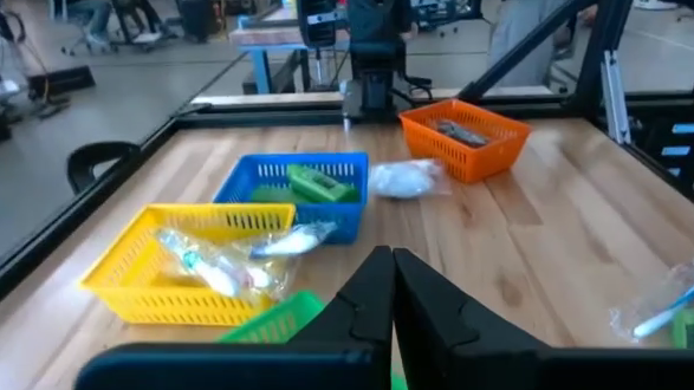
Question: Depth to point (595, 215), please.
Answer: 0.420 metres

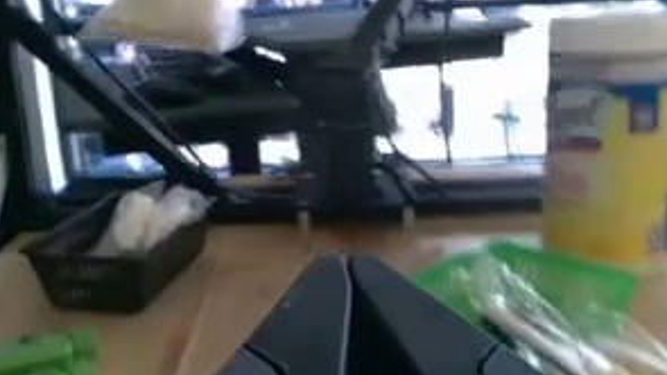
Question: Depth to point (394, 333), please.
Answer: 0.080 metres

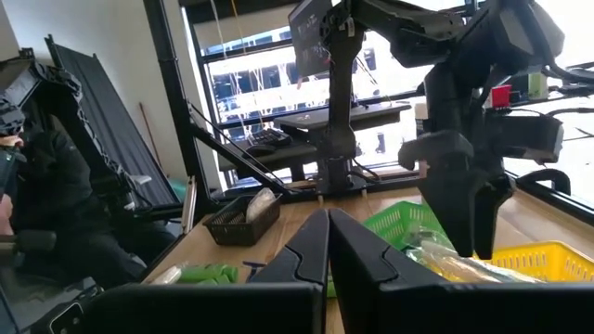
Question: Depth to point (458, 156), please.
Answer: 0.248 metres

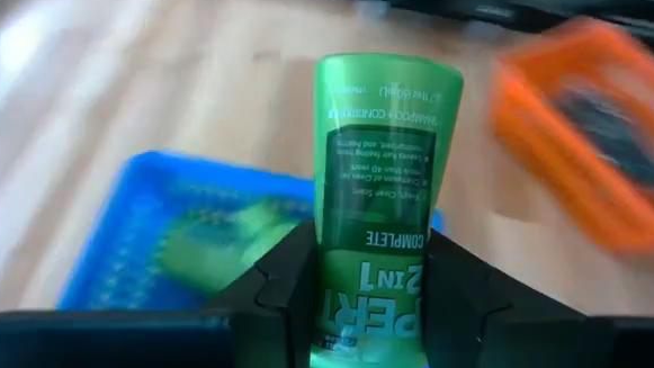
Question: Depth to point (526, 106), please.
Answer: 0.233 metres

